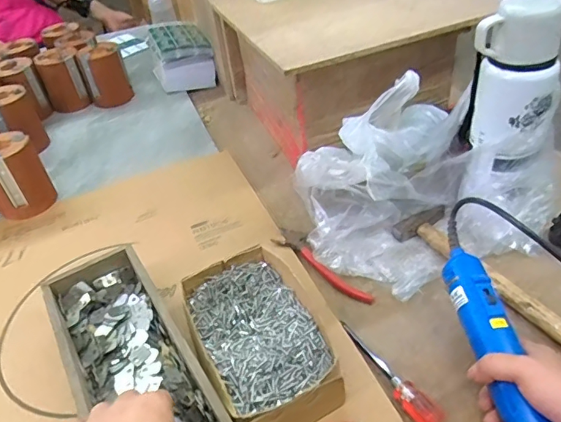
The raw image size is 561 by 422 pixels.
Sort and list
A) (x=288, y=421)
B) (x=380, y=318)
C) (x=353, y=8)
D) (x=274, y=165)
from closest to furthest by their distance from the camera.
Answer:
(x=288, y=421) < (x=380, y=318) < (x=353, y=8) < (x=274, y=165)

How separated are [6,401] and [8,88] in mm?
533

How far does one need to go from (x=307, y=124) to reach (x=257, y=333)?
0.281 m

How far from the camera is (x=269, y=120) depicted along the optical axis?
0.787 m

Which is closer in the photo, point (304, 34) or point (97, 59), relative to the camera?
point (304, 34)

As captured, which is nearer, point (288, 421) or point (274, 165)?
point (288, 421)

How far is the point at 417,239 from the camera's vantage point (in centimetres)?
58.3

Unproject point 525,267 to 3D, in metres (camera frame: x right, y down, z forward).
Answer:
(0.271, 0.062, 0.533)

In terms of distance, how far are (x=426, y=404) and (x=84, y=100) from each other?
80.3 centimetres

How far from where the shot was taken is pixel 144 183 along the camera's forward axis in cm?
72.1

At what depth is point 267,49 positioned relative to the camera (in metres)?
0.556

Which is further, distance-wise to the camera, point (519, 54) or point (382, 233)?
point (382, 233)

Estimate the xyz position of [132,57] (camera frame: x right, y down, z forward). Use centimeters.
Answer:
(-32.6, -33.8, 106.0)

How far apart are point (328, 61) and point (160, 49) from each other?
473 mm

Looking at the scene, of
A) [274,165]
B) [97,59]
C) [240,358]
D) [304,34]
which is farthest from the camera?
[97,59]

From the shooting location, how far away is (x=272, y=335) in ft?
1.501

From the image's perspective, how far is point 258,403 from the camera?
0.399 metres

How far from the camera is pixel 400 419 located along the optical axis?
417mm

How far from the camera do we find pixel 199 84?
0.937 metres

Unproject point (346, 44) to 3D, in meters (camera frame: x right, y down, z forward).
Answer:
(0.076, -0.191, 0.552)

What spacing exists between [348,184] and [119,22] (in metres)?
1.285

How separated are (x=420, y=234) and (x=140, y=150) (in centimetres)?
47.2

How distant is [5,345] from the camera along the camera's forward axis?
1.691 feet
